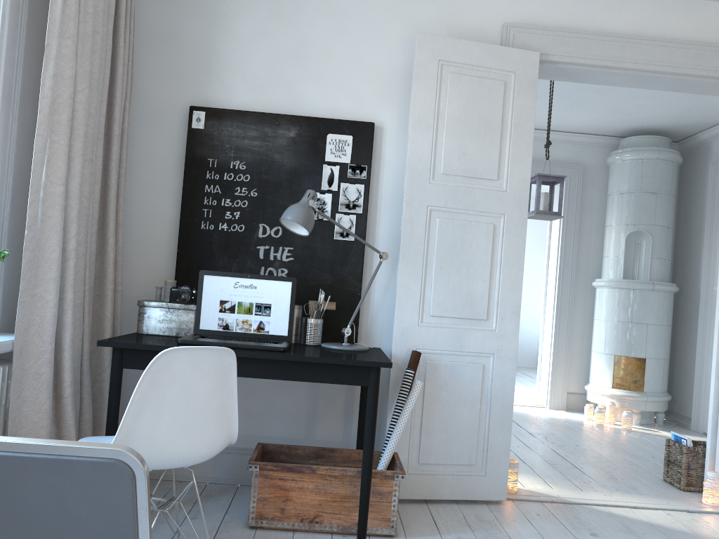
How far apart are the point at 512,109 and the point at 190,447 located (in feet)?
7.53

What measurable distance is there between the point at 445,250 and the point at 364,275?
441 mm

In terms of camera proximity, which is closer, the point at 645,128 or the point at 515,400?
the point at 645,128

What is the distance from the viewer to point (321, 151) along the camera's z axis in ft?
10.5

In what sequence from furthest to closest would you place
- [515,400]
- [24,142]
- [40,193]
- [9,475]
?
[515,400] > [24,142] > [40,193] > [9,475]

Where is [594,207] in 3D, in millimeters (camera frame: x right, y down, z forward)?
(2416, -757, 6405)

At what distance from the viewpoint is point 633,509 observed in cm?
329

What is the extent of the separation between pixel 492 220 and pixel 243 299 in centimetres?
132

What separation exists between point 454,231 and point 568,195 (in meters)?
3.64

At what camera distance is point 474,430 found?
316 centimetres

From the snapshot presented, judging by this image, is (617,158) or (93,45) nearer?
(93,45)

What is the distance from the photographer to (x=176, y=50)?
3.23 metres

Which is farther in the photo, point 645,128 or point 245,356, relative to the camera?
point 645,128

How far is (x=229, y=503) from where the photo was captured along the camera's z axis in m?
2.90

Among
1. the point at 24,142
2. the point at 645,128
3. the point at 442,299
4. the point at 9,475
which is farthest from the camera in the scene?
the point at 645,128

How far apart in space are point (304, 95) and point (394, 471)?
193 centimetres

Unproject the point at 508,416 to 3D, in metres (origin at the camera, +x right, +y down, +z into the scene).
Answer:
(0.76, 0.70, 3.20)

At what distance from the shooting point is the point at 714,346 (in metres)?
3.63

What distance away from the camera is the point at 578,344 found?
638cm

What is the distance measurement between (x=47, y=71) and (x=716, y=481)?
381cm

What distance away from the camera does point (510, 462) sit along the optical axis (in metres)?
3.44

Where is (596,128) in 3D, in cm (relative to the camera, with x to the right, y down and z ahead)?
(232, -149, 608)

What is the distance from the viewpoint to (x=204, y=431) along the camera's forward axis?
2.01 metres
